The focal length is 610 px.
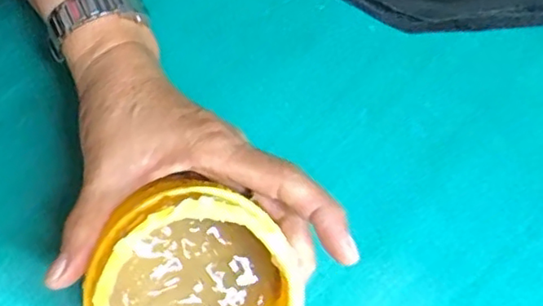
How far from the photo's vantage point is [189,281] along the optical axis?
307mm

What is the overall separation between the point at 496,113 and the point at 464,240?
8.7 centimetres

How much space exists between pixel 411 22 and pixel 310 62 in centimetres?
7.6

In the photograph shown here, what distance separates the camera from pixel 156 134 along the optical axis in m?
0.29

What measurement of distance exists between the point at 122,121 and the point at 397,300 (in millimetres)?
203

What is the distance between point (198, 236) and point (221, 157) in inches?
2.00

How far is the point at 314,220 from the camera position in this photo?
27.1 centimetres

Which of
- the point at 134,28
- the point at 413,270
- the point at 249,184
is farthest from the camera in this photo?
the point at 413,270

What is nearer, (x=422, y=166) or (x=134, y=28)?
(x=134, y=28)

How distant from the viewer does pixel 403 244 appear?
1.329 ft

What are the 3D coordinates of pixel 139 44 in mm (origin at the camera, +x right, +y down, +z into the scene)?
(-72, -59, 323)

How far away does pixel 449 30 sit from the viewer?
0.44 metres

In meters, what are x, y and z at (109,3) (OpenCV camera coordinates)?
(-0.087, -0.081, 0.319)

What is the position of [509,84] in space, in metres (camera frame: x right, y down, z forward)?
(0.155, -0.047, 0.432)

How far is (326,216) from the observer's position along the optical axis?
0.27 m

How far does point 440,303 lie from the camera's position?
391 millimetres

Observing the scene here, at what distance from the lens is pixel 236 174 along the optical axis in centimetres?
28.2

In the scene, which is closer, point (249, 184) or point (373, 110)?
point (249, 184)

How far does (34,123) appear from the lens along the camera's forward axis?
377mm

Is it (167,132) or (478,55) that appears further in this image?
(478,55)

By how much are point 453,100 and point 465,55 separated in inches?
1.35

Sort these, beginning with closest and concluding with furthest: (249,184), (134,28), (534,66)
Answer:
1. (249,184)
2. (134,28)
3. (534,66)

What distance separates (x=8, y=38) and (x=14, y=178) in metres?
0.10
